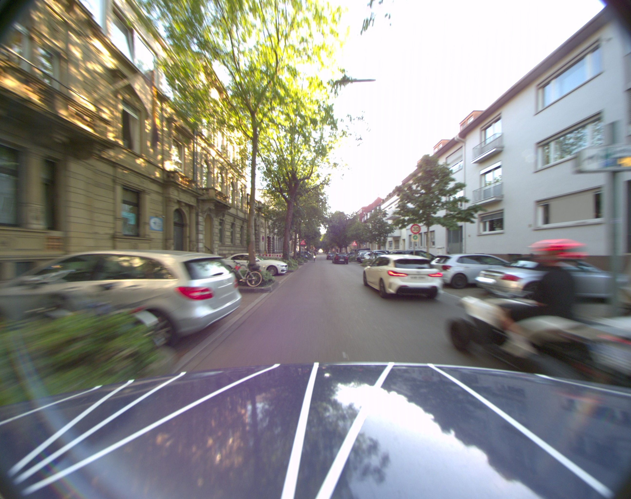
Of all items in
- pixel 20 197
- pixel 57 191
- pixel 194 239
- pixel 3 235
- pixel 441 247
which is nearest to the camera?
pixel 3 235

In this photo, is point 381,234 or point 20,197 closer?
point 20,197

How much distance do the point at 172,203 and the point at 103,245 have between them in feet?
14.1

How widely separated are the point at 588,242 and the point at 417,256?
7.57m

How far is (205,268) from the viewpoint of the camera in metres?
4.01

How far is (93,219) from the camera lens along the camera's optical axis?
8381 mm

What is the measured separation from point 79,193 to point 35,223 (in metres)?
1.62

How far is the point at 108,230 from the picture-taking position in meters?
8.98

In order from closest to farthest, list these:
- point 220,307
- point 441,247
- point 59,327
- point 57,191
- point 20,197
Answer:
point 59,327 < point 220,307 < point 20,197 < point 57,191 < point 441,247

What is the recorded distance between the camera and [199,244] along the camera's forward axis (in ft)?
49.8

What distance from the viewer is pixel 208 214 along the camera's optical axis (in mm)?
16315

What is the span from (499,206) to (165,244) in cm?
2000

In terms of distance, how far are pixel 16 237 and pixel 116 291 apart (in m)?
5.82

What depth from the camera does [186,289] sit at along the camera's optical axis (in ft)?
10.9

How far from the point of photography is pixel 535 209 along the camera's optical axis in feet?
38.4

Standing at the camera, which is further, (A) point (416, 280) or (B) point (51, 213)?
(B) point (51, 213)

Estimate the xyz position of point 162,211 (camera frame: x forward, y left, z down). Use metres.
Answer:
(11.94, 8.29, -2.15)

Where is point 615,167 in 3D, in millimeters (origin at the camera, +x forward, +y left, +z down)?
(4432, -5980, -1683)

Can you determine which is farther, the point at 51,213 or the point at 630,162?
the point at 51,213

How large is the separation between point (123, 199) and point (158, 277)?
9.99 m

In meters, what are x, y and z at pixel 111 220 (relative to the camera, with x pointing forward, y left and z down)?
(9.05, 8.40, -1.27)

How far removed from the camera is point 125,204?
995 cm

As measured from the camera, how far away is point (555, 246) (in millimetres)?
10677
